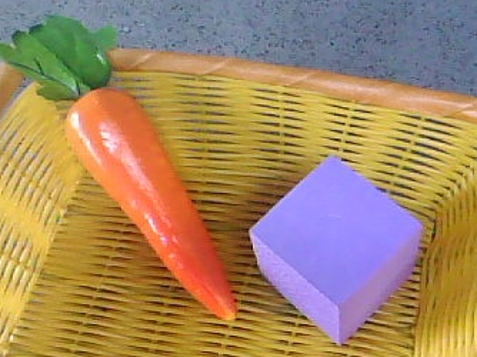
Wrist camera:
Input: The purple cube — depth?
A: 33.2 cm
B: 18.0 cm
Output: A: 33.2 cm
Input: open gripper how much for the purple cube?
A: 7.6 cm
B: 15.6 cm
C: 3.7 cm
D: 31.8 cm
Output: A: 7.6 cm
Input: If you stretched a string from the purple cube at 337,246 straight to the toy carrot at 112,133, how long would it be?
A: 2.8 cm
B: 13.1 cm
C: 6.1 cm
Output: B: 13.1 cm
